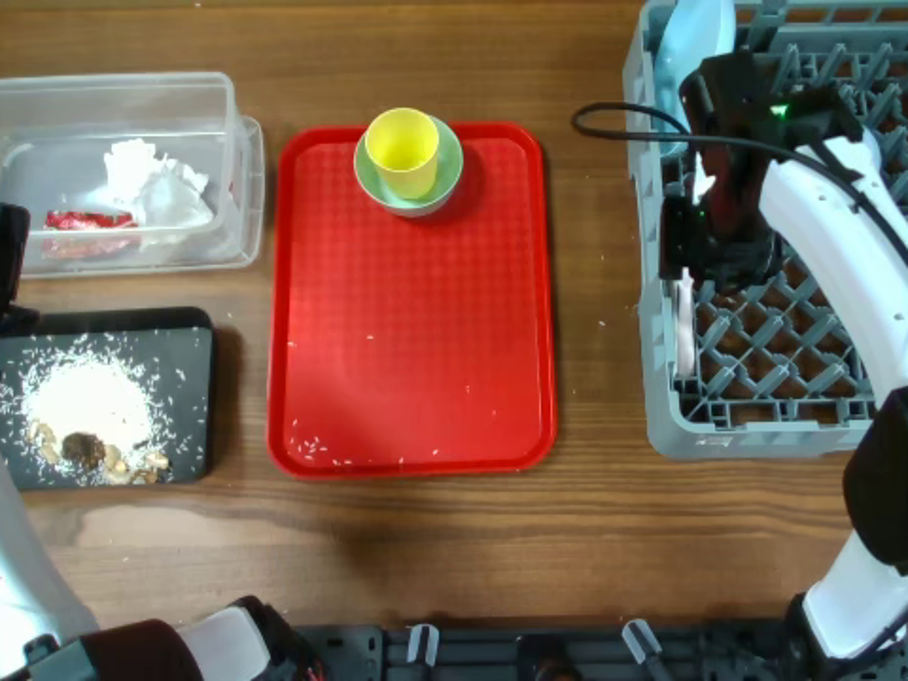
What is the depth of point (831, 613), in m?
0.650
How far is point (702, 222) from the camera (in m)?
0.703
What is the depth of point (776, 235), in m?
0.741
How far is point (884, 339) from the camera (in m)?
0.476
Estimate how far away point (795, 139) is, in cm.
55.1
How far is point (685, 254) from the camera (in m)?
0.732
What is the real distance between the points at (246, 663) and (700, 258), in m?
0.480
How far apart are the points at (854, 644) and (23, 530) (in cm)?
55.6
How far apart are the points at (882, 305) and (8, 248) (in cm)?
56.8
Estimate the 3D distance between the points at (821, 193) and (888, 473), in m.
0.173
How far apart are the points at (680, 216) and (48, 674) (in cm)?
56.5
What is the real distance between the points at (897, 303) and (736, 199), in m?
0.184
